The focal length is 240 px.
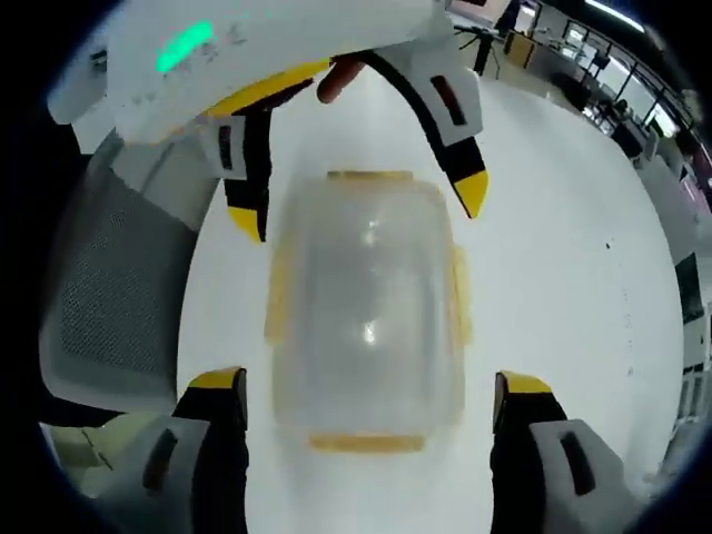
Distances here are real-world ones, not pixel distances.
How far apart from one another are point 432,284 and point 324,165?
0.602 feet

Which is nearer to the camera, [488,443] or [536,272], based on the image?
[488,443]

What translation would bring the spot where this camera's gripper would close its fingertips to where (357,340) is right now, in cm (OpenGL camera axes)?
(-1.7, -0.3, -6.2)

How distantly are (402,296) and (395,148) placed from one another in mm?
187

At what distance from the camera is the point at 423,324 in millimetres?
194

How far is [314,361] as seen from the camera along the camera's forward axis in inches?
7.26

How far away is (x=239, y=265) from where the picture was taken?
216 millimetres

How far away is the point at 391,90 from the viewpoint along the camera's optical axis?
333mm

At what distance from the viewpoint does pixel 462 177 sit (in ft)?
0.35

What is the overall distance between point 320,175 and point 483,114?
32.1 centimetres

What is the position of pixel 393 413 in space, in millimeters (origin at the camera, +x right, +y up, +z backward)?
(24, -118, -168)

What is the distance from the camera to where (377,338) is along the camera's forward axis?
19.0 cm

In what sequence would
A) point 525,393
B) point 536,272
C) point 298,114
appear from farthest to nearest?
point 298,114 → point 536,272 → point 525,393

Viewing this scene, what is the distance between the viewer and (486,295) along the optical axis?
20.2 cm

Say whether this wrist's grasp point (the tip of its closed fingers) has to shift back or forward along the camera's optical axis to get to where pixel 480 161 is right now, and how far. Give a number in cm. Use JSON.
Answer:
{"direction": "back", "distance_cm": 2.9}

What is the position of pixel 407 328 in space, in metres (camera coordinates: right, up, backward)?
(0.037, -0.049, -0.193)

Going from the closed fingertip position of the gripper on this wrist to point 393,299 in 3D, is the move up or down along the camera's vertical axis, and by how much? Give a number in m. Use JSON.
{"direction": "up", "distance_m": 0.030}

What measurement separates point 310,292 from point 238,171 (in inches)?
5.00

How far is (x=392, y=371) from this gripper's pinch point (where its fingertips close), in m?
0.06

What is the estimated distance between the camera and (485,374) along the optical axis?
17.6 cm

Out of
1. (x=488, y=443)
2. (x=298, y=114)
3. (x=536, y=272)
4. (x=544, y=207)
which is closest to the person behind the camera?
(x=488, y=443)

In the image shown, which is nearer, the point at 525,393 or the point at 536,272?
the point at 525,393

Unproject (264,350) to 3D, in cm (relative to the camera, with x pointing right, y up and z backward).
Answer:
(-8.9, -7.2, -18.7)

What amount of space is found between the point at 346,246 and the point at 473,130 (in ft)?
0.51

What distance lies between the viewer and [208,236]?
23.0 centimetres

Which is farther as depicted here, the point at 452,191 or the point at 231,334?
the point at 452,191

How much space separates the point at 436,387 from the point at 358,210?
0.18 metres
